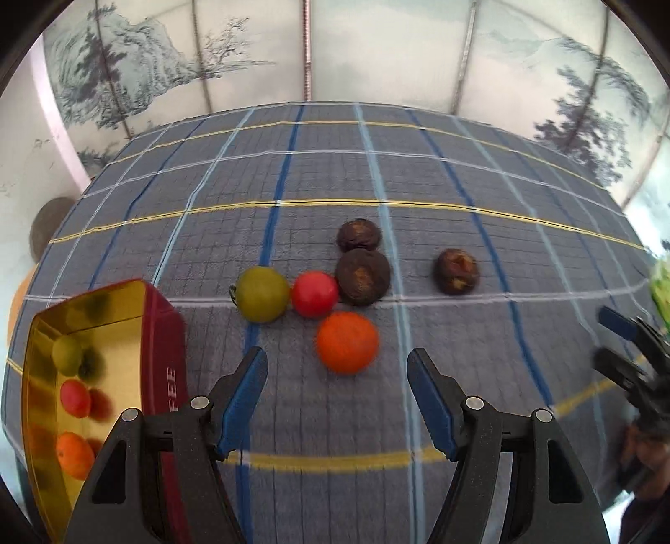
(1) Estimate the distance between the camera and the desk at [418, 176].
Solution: 0.278 meters
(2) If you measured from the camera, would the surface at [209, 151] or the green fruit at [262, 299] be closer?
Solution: the green fruit at [262, 299]
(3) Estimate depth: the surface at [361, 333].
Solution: 0.143 meters
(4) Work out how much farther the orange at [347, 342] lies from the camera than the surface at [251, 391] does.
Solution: 0.048 meters
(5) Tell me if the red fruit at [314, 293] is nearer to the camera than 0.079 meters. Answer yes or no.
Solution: no
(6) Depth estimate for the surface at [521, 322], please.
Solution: 0.176 meters
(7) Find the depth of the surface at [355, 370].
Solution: 0.141 meters
